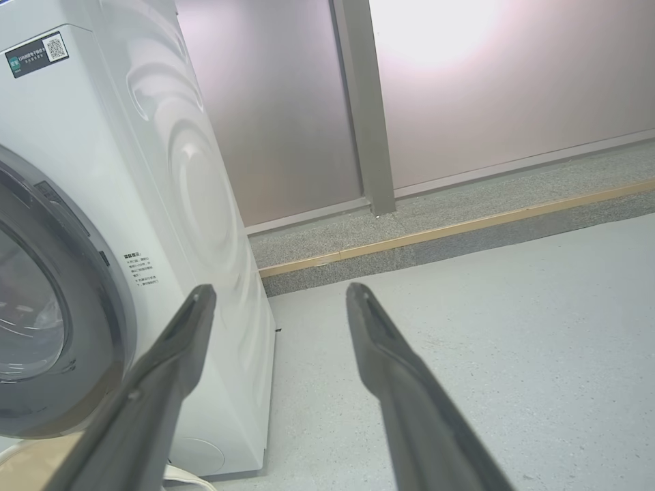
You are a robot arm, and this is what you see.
(1) Check the photo: how much farther is the point at column 507, row 55 than the point at column 653, row 326 (metres)? Return JSON.
Solution: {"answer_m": 0.49}
(2) Check the photo: how much farther is the point at column 594, row 125 than the point at column 334, row 50 (metres)? Return JSON.
Solution: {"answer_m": 0.21}
(3) The point at column 265, row 220 is how far from the camera (metres)? Return JSON.
Solution: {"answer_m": 1.35}
(4) Work out how far the point at column 404, row 105 is from the camera's viewpoint. [metres] Return JSON.
Solution: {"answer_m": 1.25}
(5) From where this photo was taken, how far away is the point at column 350, row 130 (metres)? Return JSON.
Solution: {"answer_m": 1.27}
(6) What's the straight distance from the point at column 404, row 105 over to the point at column 594, row 125 (metres)? Return JSON.
Solution: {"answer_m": 0.74}
(7) The point at column 350, row 130 is how far from the point at column 265, row 220 (metres)? Return JSON.
Solution: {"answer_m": 0.48}
